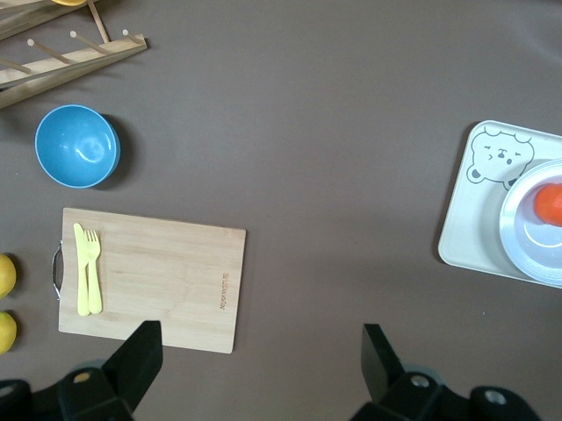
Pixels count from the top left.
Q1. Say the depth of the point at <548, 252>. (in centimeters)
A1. 62.1 cm

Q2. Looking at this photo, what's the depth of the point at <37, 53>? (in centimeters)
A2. 58.3 cm

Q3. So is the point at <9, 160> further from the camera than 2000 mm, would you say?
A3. No

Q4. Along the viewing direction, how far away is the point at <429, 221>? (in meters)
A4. 0.621 m

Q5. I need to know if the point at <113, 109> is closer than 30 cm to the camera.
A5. No

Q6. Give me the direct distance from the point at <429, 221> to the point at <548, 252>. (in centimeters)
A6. 22.7 cm

